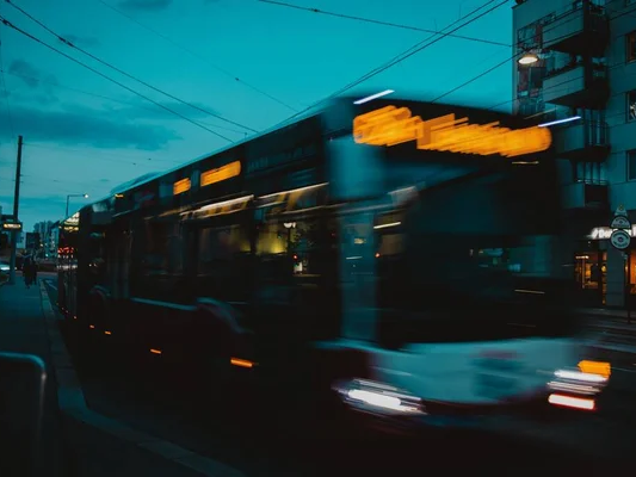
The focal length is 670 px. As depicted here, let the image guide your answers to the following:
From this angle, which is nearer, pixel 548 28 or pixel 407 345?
pixel 407 345

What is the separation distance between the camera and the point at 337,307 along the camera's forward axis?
18.8ft

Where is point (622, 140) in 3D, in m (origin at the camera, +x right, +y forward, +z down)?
(12.74, 28.20, -4.12)

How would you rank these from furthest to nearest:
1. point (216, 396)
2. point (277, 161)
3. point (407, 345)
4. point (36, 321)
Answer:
point (36, 321) > point (216, 396) > point (277, 161) > point (407, 345)

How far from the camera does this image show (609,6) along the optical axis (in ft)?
95.2

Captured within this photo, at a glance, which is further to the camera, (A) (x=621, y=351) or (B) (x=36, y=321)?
(B) (x=36, y=321)

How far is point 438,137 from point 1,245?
41726mm

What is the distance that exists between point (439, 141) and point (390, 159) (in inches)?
23.5

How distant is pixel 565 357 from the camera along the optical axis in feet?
19.7

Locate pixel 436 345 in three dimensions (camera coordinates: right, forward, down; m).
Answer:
(0.93, 5.30, 0.84)

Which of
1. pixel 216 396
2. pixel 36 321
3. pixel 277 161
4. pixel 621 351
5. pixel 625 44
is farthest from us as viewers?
pixel 625 44

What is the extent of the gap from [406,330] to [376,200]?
3.51 ft

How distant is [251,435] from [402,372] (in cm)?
236

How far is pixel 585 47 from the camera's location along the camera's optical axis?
2966cm

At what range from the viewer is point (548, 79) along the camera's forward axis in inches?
1235

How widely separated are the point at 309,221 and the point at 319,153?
2.03 ft

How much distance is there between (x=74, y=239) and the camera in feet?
52.7

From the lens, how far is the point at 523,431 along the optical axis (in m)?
7.21

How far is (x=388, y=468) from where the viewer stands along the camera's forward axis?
5.82 m

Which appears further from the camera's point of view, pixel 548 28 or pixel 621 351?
pixel 548 28

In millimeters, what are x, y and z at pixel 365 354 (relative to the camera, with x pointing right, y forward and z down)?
(386, 5434, 942)

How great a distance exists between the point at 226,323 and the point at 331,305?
215 cm

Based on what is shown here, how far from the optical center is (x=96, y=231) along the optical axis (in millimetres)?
13464
